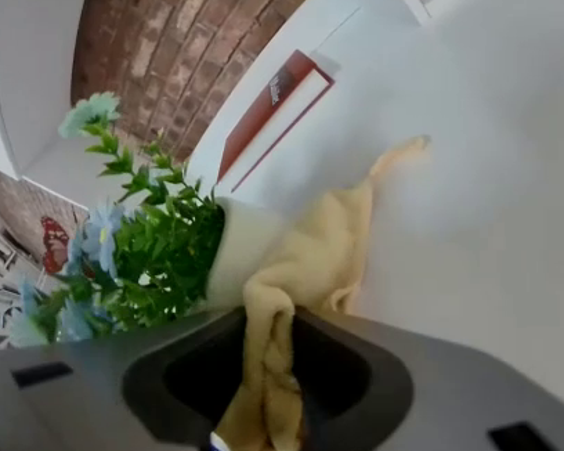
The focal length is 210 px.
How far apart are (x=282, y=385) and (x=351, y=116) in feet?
0.746

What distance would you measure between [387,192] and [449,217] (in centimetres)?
4.6

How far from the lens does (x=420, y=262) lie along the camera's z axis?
0.342ft

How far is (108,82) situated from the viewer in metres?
0.410

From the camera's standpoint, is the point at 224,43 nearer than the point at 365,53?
No

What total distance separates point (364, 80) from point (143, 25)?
0.539m

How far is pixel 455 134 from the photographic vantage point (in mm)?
105

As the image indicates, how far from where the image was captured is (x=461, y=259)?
8.8 cm

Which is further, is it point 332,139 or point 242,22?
point 242,22

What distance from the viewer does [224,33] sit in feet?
1.169

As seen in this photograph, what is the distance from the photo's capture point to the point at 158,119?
54.1cm

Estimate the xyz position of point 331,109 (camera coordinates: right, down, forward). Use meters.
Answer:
(0.060, -0.136, 0.225)

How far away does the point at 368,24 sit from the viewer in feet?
0.725

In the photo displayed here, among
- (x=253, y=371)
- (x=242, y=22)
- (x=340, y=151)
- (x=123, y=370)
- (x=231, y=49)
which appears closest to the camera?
(x=123, y=370)

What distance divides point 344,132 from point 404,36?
138 millimetres

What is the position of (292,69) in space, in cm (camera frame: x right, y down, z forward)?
(1.9, -24.3, 27.8)

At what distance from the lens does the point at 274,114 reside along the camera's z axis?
0.267 m
